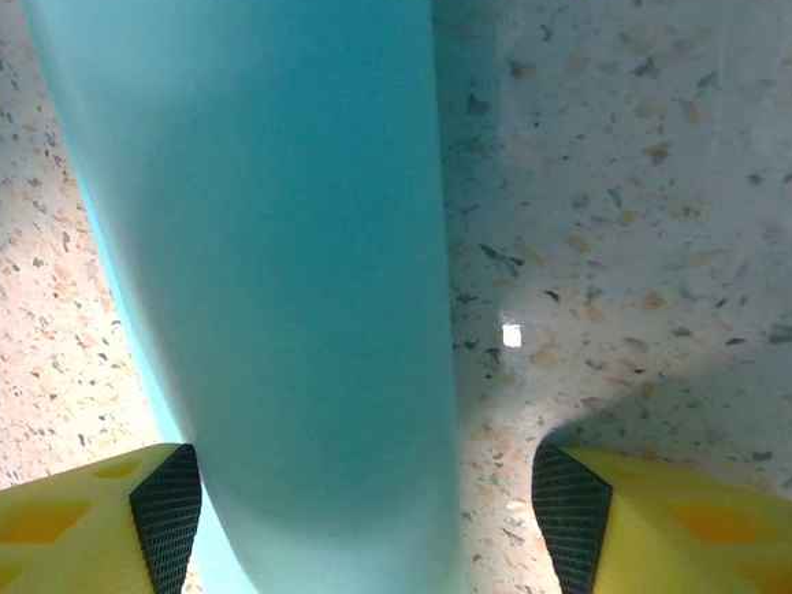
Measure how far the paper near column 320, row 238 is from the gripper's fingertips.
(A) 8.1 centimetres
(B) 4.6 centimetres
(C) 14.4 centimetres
(B) 4.6 centimetres
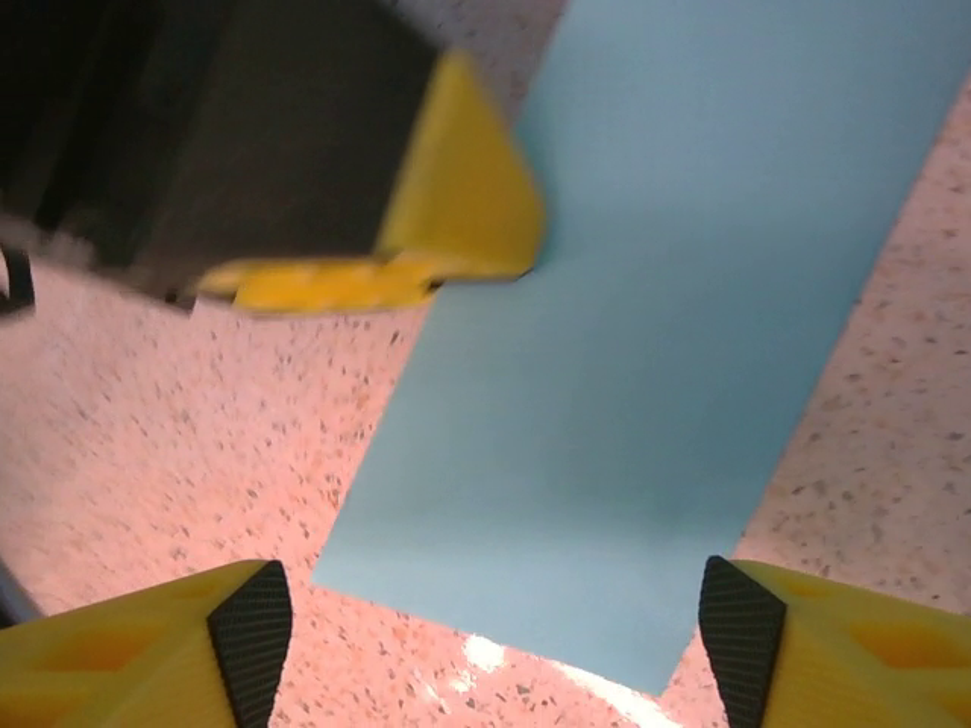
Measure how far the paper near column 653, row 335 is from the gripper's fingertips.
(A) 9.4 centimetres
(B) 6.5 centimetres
(A) 9.4 centimetres
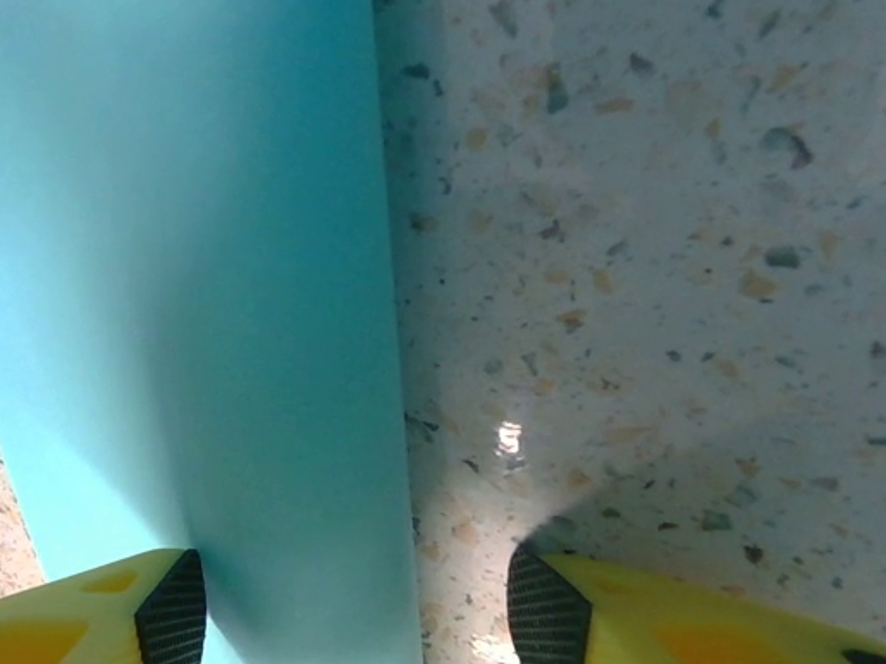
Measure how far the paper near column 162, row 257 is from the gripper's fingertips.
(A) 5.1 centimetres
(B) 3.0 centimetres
(A) 5.1 centimetres
